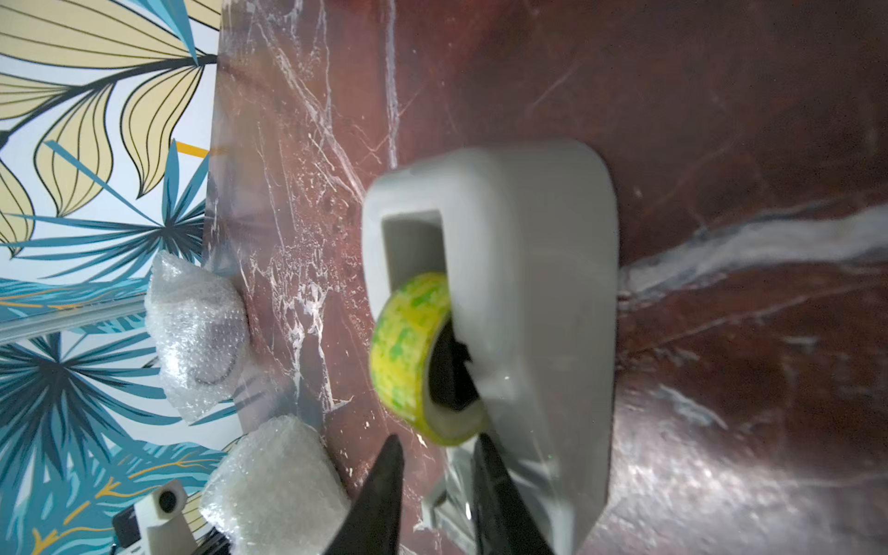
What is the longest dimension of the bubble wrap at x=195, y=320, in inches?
About 7.7 inches.

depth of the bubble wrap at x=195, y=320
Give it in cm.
38.1 centimeters, roughly.

